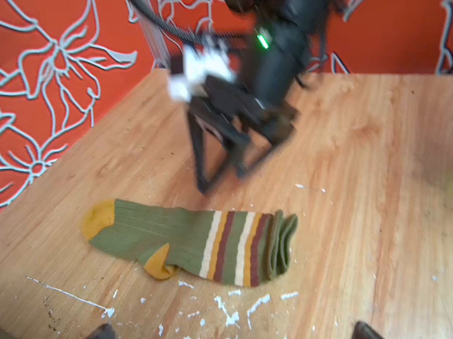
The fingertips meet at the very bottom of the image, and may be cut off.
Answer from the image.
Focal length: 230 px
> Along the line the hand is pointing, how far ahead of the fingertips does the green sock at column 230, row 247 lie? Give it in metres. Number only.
0.189
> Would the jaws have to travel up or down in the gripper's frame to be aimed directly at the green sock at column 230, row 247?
down
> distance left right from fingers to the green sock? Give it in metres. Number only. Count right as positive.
+0.003
